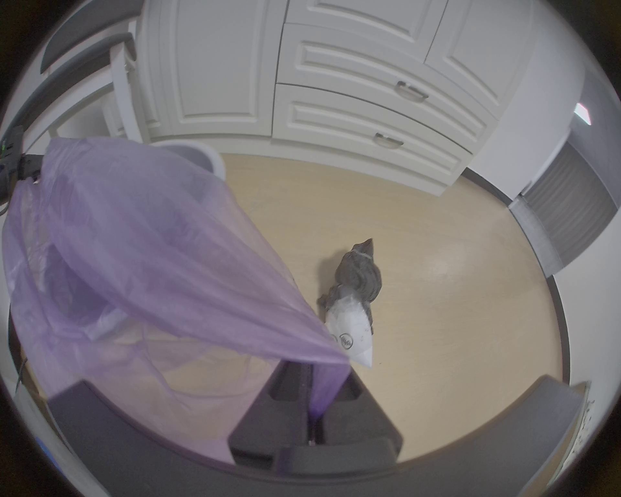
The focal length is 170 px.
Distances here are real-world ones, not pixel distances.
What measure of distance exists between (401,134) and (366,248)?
0.460 m

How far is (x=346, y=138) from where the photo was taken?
500 mm

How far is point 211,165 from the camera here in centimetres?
13.1

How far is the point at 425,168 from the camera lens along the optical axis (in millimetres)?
560

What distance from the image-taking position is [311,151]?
561mm

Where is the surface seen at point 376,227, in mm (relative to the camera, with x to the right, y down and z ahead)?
(193, -61, 469)

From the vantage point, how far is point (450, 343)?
0.310 m

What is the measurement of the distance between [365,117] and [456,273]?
0.579 metres

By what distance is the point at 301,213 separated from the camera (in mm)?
446

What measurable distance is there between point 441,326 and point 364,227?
33.4 centimetres

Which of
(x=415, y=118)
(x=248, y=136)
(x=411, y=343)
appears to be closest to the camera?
(x=411, y=343)

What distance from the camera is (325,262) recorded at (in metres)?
0.377

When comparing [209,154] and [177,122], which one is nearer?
[209,154]

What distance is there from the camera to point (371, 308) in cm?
33.3

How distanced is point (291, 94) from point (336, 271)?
1.686ft

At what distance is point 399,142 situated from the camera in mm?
481

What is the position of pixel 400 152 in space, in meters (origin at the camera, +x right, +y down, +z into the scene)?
(0.330, -0.352, 0.521)

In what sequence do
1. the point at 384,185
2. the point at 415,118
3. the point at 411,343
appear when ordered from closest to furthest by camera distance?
the point at 411,343, the point at 415,118, the point at 384,185

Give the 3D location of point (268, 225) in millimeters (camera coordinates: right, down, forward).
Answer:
(-103, -58, 407)

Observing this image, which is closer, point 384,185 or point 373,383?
point 373,383

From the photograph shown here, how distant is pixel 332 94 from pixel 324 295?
549mm

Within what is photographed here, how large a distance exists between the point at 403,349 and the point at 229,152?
0.821 m
